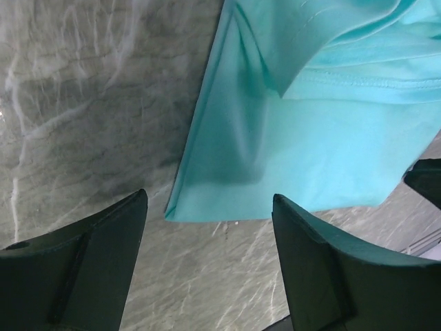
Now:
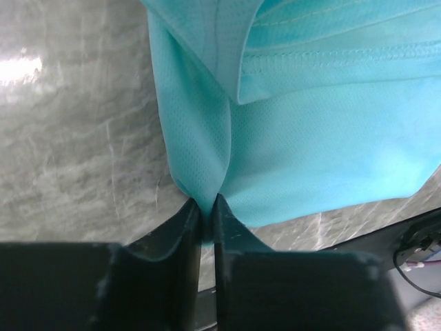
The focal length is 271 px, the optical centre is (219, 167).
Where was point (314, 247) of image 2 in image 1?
[270, 322]
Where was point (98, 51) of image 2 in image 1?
[155, 280]
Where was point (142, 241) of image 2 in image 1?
on the gripper
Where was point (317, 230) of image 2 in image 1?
[270, 313]
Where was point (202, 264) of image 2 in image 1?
on the gripper
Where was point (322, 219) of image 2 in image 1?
[273, 307]
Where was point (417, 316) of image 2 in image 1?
out of view
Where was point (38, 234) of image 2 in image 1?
out of view
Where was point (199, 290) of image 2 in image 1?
on the gripper
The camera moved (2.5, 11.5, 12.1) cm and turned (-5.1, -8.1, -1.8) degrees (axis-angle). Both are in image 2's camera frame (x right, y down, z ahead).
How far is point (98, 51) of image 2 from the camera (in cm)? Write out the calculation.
Same point in image 1: (155, 280)
Lens distortion: small
With the camera's turn undone = (155, 280) rotated by (5.1, 8.1, 1.8) degrees = (193, 249)
Shift in y = 249 - 51 = 198 px
Pixels from centre = 249 - 167 = 82 px
Depth = (focal length * move down - pixels from centre * move ahead) / shift = (271 * 11.5 - 82 * 12.1) / 198 = (3116.5 - 992.2) / 198 = 2124.3 / 198 = 10.7 cm
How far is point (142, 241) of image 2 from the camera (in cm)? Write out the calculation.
Same point in image 1: it moves with the camera, so can't triangulate
Depth by eye: about 8.2 cm
